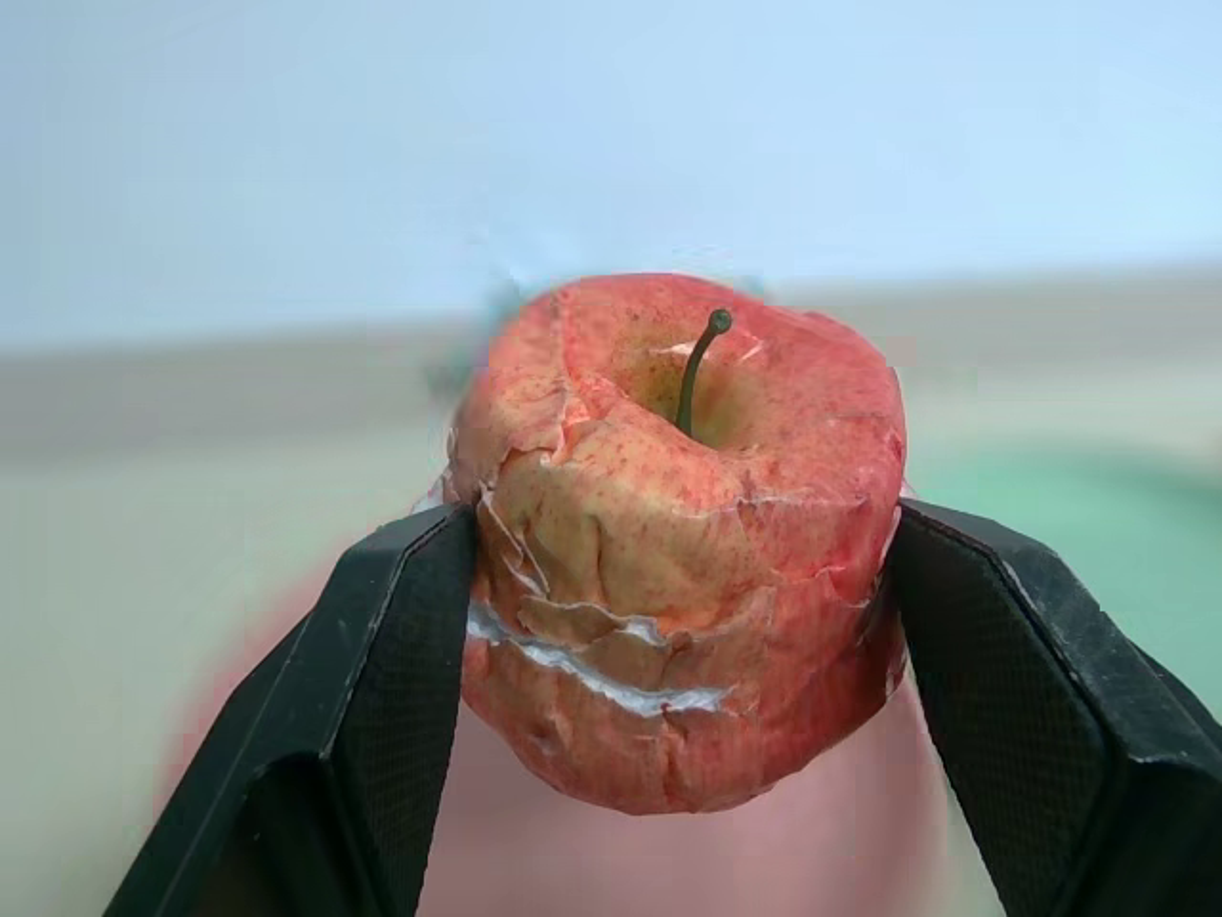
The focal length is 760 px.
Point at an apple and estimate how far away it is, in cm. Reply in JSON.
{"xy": [684, 631], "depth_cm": 8.2}
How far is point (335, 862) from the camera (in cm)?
6.2
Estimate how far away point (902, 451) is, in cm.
9.4
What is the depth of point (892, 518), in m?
0.09
